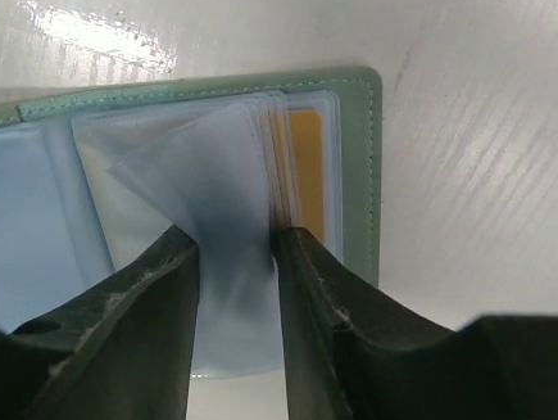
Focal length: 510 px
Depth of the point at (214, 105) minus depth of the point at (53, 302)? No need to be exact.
-28 millimeters
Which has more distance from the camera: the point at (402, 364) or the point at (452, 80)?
the point at (452, 80)
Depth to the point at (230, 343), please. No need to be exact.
171 millimeters
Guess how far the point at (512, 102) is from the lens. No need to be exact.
144 millimeters
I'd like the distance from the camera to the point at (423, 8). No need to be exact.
130 millimeters
